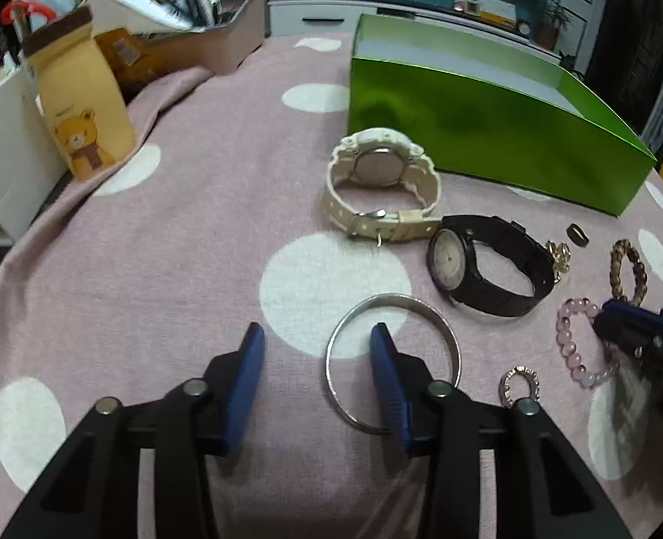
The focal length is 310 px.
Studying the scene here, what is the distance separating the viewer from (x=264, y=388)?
11.8 cm

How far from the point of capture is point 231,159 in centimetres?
19.9

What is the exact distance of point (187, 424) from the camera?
6.3 centimetres

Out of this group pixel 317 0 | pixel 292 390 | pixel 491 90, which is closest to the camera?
pixel 292 390

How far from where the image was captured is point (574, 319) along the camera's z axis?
0.139m

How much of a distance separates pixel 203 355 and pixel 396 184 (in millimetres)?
149

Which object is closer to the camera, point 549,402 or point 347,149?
point 549,402

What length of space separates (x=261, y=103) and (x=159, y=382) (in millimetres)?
248

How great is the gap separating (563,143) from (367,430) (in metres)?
0.218

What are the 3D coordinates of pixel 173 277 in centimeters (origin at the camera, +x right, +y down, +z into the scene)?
(-8.1, 0.5, 14.3)

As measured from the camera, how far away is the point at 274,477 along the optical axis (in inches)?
3.81

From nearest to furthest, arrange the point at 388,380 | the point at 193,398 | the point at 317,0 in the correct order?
the point at 193,398
the point at 388,380
the point at 317,0

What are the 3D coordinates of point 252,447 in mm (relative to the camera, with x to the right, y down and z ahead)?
(-30, 70, 103)

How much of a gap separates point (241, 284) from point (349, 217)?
63 millimetres

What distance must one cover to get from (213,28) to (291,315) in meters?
0.328

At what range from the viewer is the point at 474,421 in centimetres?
6.6

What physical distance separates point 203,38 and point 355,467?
39.9cm

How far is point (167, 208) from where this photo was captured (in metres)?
0.170

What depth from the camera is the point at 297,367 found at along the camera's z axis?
124 mm

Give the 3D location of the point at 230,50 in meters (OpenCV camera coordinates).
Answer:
(-0.116, -0.257, 0.279)

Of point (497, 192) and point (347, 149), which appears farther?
point (497, 192)

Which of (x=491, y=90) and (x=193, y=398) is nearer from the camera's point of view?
(x=193, y=398)

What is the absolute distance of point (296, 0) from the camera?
1175 mm
